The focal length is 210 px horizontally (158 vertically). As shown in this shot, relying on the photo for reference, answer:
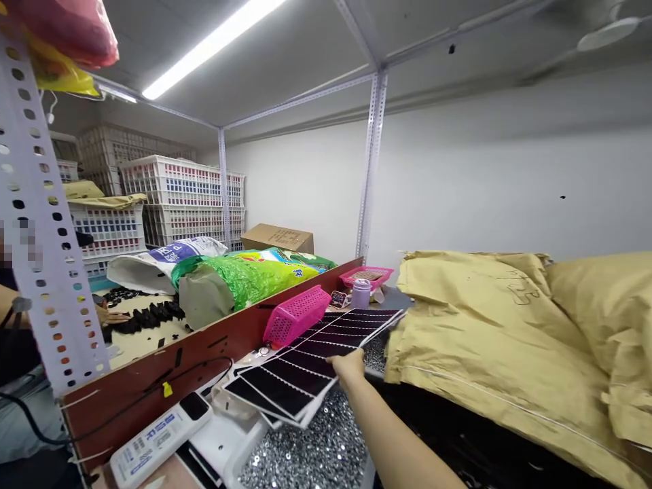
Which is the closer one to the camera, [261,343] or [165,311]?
[261,343]

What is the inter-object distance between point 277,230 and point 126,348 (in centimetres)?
126.4

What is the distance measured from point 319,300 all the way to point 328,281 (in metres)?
0.258

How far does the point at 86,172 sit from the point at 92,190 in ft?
2.939

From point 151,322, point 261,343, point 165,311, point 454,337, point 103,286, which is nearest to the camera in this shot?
point 454,337

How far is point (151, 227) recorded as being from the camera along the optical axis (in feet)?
4.701

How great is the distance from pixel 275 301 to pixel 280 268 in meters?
0.160

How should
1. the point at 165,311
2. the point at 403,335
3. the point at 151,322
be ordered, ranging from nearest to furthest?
the point at 403,335 < the point at 151,322 < the point at 165,311

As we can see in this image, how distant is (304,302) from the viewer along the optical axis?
650 mm

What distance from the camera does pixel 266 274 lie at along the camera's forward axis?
2.147 ft

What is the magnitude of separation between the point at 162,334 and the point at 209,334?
0.420 m

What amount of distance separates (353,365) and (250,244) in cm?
138.7

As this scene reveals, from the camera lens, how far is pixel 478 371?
0.424 meters

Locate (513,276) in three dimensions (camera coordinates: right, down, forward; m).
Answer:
(0.551, 0.130, 0.756)

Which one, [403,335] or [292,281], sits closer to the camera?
[403,335]

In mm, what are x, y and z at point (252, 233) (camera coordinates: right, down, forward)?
(-581, -116, 1602)

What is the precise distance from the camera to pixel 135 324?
670 mm

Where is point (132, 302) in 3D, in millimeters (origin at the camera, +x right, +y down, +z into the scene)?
(-873, 355, 829)

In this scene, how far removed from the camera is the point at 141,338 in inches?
24.80

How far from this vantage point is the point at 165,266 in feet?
3.245

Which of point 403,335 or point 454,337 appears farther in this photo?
point 403,335

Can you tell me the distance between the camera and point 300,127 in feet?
6.661

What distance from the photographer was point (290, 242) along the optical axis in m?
1.579
